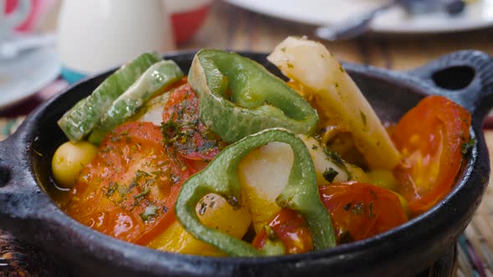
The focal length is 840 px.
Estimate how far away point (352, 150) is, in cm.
37.0
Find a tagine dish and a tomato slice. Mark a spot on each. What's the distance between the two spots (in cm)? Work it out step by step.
Tagine dish: at (252, 157), depth ≈ 31.9 cm
Tomato slice: at (344, 215), depth ≈ 31.0 cm
Difference across the image ≈ 4.0 cm
Depth difference = 31.9 - 31.0 = 0.9 cm
Distance = √(difference across the image² + depth difference²) = √(4.0² + 0.9²) = 4.1 cm
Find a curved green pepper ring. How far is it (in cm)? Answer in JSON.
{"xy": [231, 192], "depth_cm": 31.0}
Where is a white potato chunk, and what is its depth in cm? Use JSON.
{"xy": [336, 97], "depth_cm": 35.0}
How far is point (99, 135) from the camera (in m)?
0.370
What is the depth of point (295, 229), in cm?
30.3
